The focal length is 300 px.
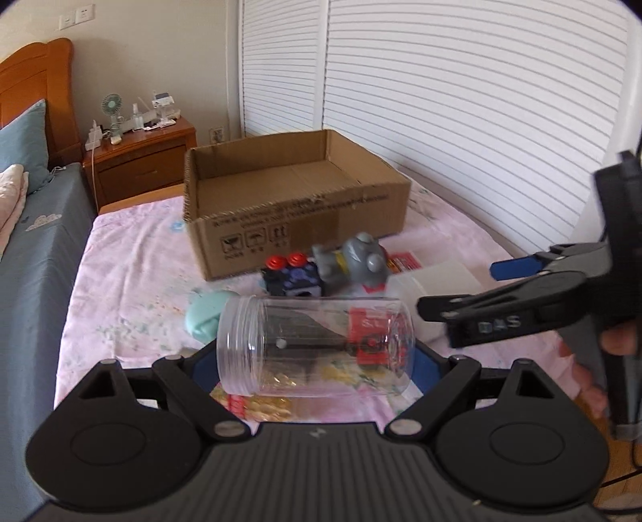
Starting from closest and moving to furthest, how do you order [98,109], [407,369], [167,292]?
1. [407,369]
2. [167,292]
3. [98,109]

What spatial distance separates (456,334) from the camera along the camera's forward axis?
5.59 inches

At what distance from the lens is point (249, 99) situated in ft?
4.136

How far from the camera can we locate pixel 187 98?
3.982 ft

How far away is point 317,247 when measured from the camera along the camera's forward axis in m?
0.280

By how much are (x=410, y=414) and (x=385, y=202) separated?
0.947ft

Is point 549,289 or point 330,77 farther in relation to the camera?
point 330,77

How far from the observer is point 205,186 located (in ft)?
1.427

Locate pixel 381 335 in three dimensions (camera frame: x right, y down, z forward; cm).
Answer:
(2.8, 2.9, 12.6)

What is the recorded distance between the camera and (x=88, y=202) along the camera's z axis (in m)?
0.844

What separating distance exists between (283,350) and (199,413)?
0.195 feet

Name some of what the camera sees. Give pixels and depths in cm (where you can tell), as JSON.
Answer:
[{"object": "wooden nightstand", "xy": [141, 161], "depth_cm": 93.8}, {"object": "clear plastic jar", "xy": [315, 345]}]

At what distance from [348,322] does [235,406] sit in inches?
4.03

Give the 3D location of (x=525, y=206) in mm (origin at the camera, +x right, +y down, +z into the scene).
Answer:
(375, -114, 436)

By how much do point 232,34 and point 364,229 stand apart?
4.683ft

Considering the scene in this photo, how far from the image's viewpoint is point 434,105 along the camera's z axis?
51.2 centimetres

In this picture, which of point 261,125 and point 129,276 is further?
point 261,125

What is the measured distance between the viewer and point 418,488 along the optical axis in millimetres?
40
